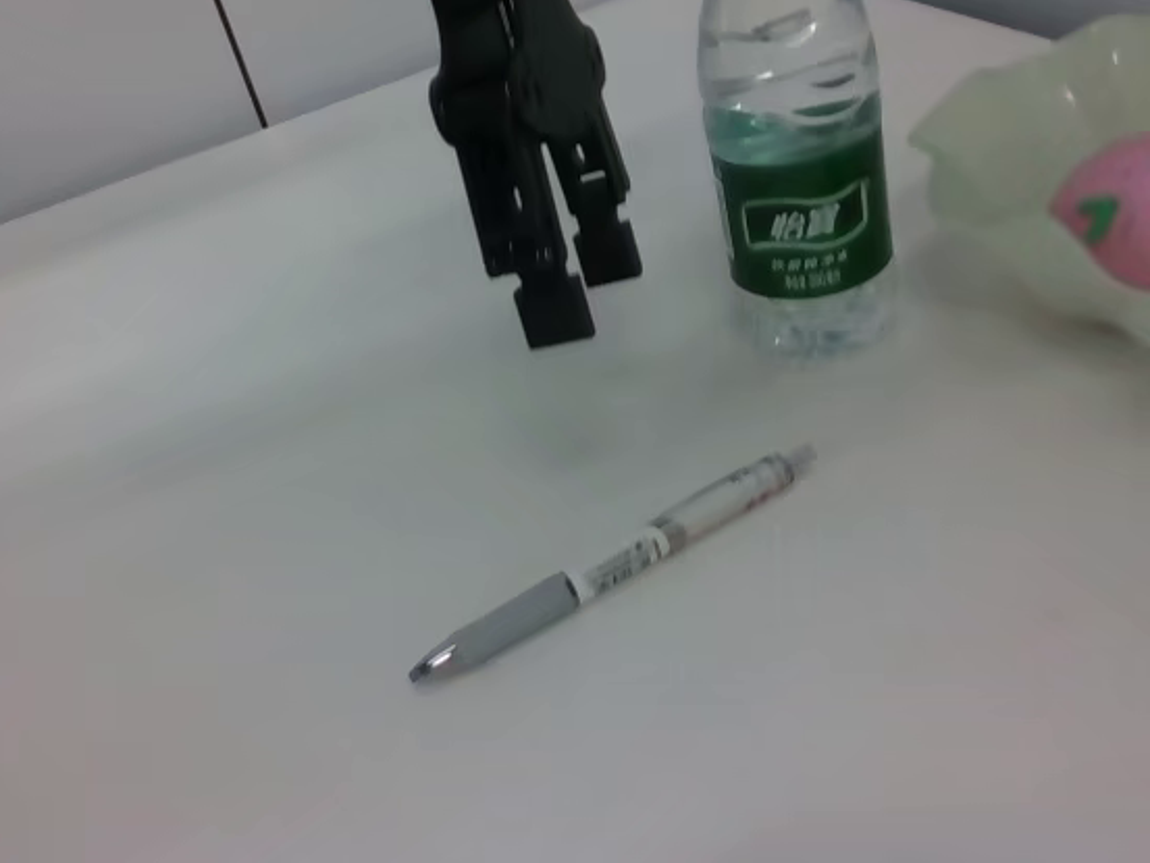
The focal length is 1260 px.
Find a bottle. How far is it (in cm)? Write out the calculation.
Location: (797, 157)
Edges: (700, 115), (881, 100)
Span in the image = sqrt((881 - 700)^2 + (115 - 100)^2) = 182 px
True span: about 6.0 cm
Distance = focal length * true span / span in the image = 1260 * 6.0 / 182 = 41.5 cm
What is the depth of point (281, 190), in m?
0.758
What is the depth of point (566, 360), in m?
0.514
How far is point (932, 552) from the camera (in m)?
0.373
